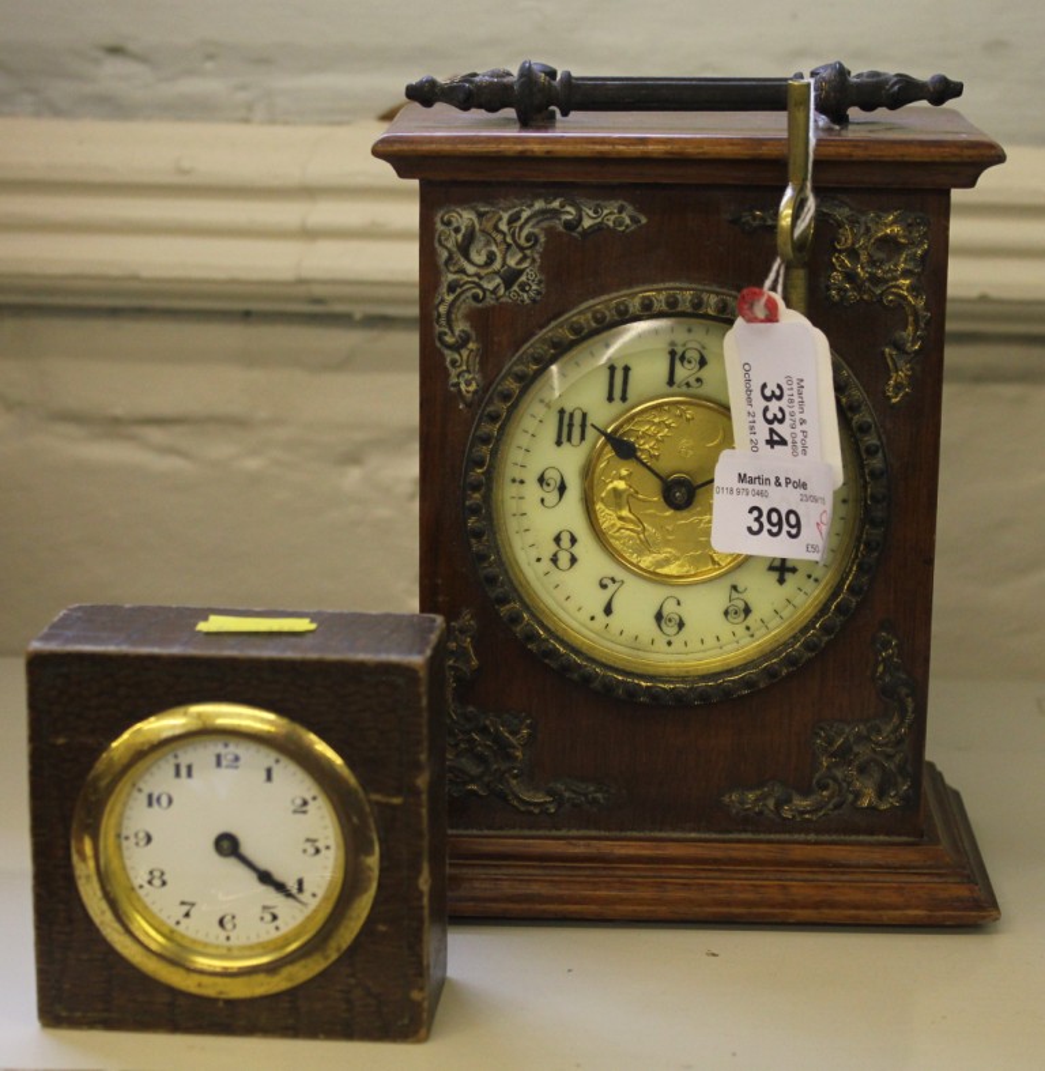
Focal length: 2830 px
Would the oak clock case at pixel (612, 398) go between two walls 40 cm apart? Yes
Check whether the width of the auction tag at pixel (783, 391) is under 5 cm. Yes
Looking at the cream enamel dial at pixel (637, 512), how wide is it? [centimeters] 12.4
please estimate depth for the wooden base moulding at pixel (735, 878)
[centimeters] 90.9
